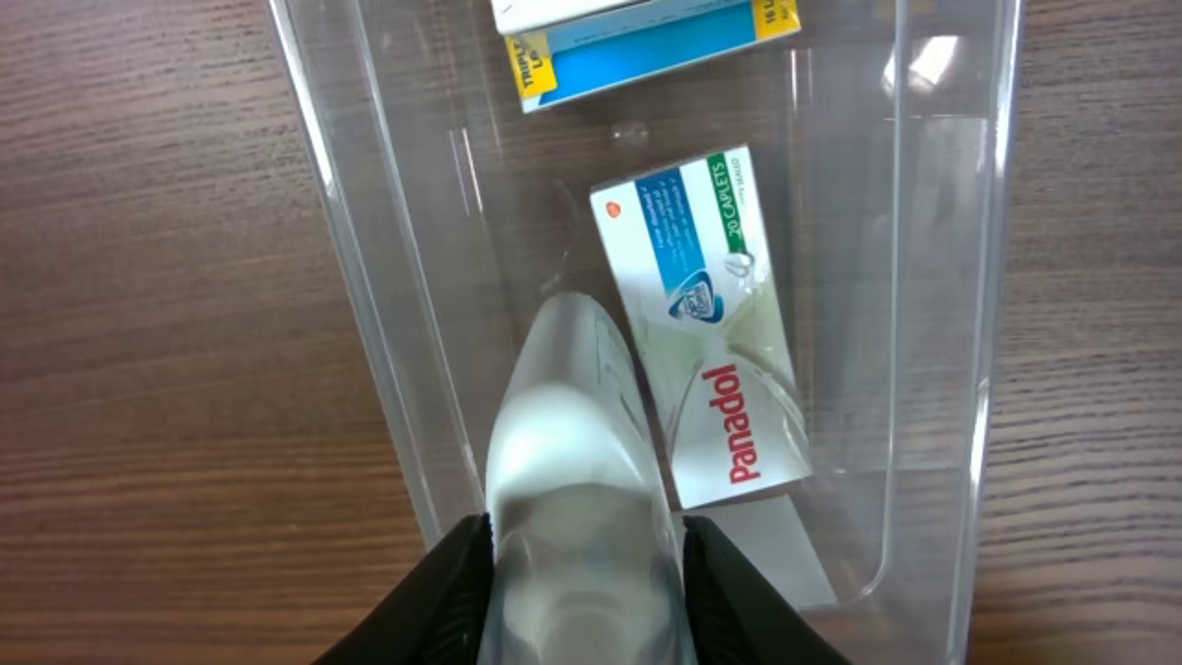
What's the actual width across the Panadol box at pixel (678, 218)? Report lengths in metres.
0.048
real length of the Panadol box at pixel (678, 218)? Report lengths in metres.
0.118
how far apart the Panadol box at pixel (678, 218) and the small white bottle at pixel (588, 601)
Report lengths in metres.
0.132
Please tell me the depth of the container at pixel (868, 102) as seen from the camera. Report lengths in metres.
0.203
